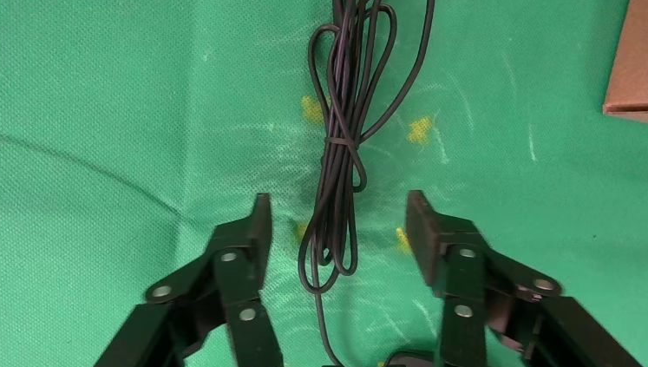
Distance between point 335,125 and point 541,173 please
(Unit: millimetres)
Approximately 138 millimetres
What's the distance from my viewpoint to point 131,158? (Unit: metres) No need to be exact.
Approximately 0.16 metres
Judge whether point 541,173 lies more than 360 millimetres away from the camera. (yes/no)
No
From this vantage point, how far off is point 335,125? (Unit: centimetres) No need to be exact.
Approximately 17 centimetres
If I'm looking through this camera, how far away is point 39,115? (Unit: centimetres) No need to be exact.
Approximately 15 centimetres
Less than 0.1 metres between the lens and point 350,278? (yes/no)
No
